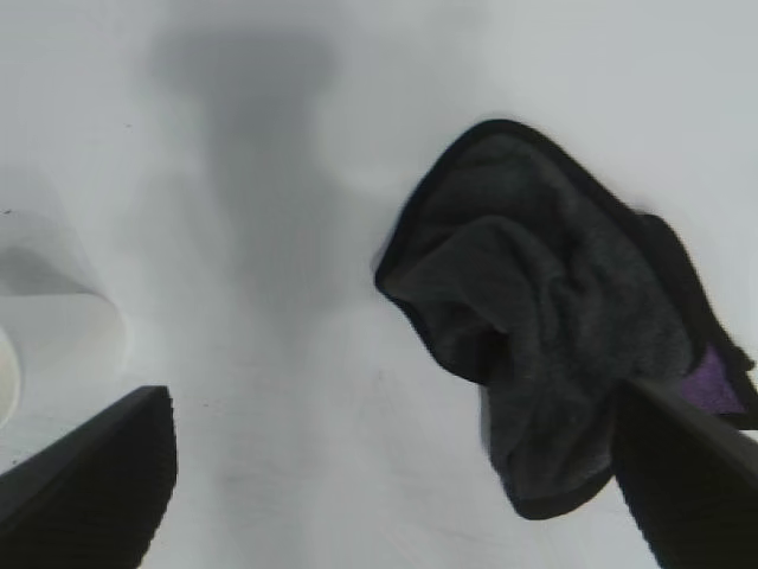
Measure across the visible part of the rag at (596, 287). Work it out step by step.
Physical span ≈ 11.6 cm
Opposite edges: (458, 375), (676, 238)
Apparent span = sqrt((676 - 458)^2 + (375 - 238)^2) = 257 px
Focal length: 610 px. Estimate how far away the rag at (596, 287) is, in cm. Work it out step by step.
Distance = focal length * physical span / apparent span = 610 * 11.6 / 257 = 27.5 cm
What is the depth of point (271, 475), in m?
0.33
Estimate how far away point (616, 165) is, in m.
0.27
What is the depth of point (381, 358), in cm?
30.5
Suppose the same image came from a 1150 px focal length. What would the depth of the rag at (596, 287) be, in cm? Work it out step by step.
Distance = focal length * physical span / apparent span = 1150 * 11.6 / 257 = 51.9 cm
